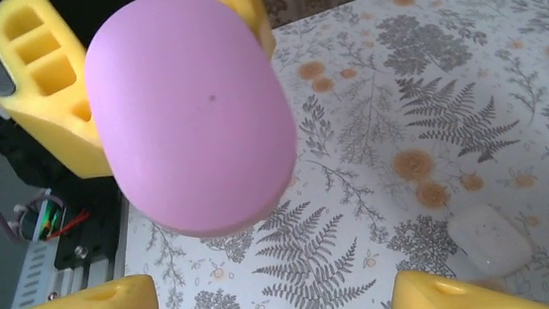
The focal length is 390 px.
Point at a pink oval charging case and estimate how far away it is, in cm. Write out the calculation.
Location: (191, 112)
Endpoints: (104, 148), (277, 79)
Apparent span = √((277 - 104)² + (148 - 79)²) = 186 px
True span ≈ 4.0 cm
Depth = focal length · true span / apparent span = 390 · 4.0 / 186 = 8.4 cm
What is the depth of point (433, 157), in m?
0.397
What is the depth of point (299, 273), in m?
0.352
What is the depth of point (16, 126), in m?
0.368
